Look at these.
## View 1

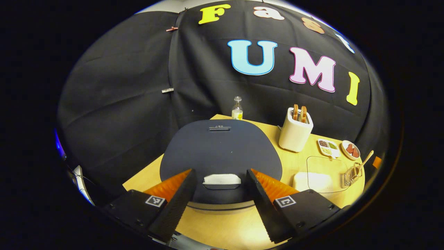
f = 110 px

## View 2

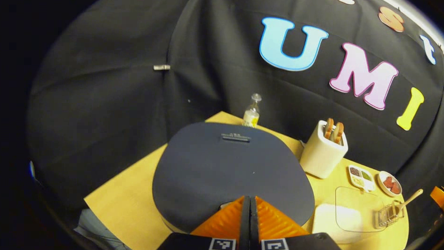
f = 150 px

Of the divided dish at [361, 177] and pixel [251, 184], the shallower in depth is pixel [251, 184].
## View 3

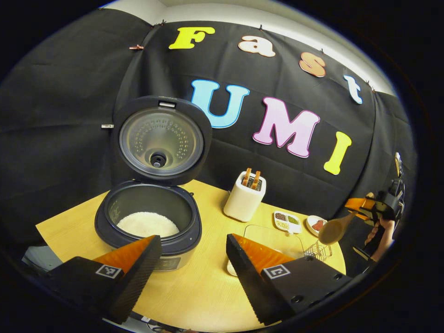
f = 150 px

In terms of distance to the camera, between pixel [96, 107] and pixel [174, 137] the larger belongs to pixel [96, 107].
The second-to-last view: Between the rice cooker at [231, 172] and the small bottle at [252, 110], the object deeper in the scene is the small bottle.
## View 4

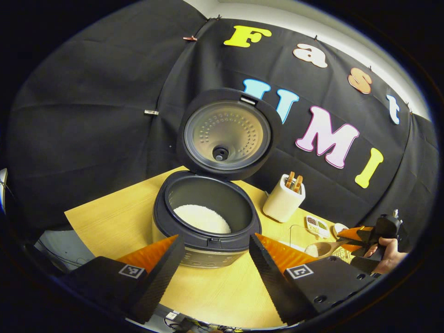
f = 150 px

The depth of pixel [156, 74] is 717mm.
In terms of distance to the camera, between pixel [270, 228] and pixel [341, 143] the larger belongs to pixel [341, 143].
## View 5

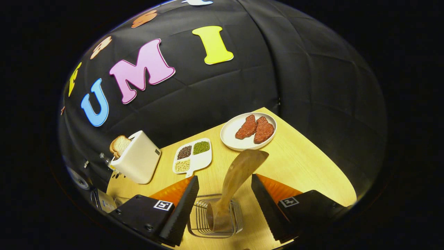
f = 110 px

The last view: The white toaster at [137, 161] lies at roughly 302mm from the camera.
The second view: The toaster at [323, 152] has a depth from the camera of 399mm.
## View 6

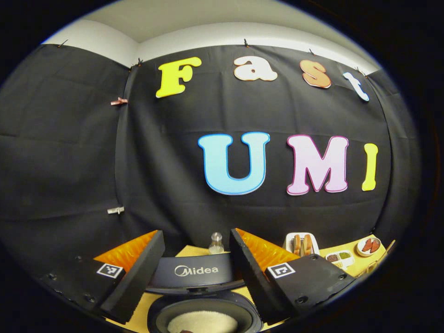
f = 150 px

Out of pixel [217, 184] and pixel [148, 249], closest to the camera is pixel [148, 249].
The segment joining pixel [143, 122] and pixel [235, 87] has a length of 569mm.
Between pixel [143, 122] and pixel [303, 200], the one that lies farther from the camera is pixel [143, 122].
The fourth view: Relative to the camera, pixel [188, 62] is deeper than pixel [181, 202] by 423mm.
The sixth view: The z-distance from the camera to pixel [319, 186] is 589mm.
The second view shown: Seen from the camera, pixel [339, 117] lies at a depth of 585mm.
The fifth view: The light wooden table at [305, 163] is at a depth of 198mm.
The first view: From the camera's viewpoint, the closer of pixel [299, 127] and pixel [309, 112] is pixel [299, 127].
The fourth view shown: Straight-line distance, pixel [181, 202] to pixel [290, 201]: 407mm.
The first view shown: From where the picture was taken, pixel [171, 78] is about 816mm away.
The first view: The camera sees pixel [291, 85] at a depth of 551mm.
